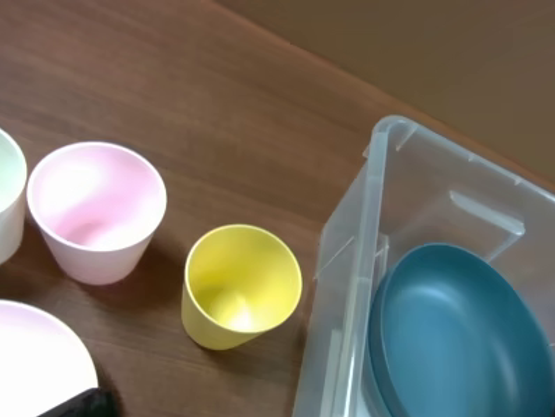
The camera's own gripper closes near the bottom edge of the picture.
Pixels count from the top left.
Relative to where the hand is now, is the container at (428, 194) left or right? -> Right
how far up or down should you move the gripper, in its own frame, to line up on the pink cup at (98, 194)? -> 3.3 cm down
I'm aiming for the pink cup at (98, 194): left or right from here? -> Left
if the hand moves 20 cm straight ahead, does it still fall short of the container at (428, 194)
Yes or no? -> Yes
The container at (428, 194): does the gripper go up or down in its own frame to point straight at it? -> Down
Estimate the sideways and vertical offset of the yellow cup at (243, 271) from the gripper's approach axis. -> 7.1 cm to the left, 9.4 cm down
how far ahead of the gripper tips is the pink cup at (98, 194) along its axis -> Approximately 23.6 cm
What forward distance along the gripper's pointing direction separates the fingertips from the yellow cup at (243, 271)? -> Approximately 23.4 cm
